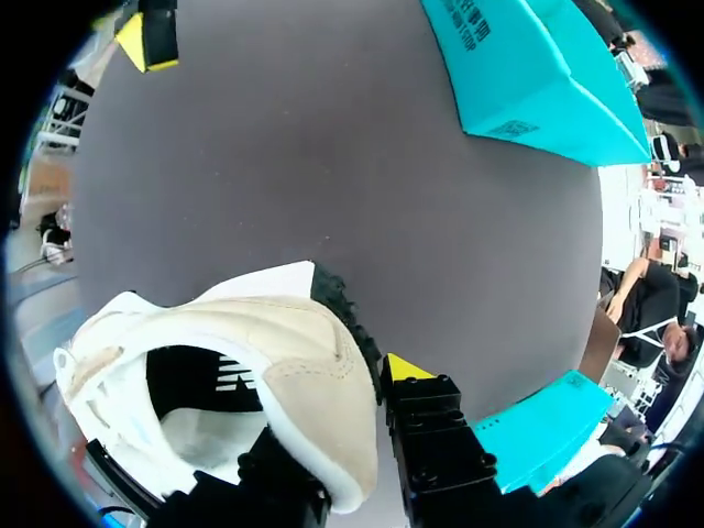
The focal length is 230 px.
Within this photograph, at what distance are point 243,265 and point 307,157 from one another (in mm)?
116

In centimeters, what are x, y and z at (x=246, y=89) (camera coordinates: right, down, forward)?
(-12.4, -18.5, 15.8)

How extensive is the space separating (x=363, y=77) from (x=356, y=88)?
17mm

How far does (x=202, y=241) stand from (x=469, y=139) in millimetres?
291

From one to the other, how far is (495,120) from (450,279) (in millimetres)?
166

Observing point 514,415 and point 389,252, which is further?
point 514,415

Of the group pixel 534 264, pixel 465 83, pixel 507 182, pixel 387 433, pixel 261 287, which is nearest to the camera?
pixel 261 287

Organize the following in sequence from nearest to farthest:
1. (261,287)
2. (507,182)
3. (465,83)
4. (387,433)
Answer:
(261,287)
(465,83)
(507,182)
(387,433)

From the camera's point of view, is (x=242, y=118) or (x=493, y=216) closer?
(x=242, y=118)

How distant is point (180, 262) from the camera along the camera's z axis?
18.6cm

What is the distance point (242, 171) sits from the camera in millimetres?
179

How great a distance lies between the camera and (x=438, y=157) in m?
0.200

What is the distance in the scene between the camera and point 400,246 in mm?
214

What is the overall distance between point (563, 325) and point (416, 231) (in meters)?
0.318

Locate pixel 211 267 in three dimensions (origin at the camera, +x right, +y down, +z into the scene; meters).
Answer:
(-0.155, -0.003, 0.193)

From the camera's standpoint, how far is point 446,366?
251 millimetres

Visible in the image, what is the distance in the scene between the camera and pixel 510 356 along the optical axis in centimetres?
26.8

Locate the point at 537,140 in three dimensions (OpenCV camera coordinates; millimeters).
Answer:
(192, -148, 179)

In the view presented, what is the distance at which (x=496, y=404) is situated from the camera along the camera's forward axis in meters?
0.288

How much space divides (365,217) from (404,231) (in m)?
0.038

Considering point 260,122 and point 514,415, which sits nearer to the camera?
point 260,122

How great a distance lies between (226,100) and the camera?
15.7cm

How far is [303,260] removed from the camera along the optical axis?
0.204m
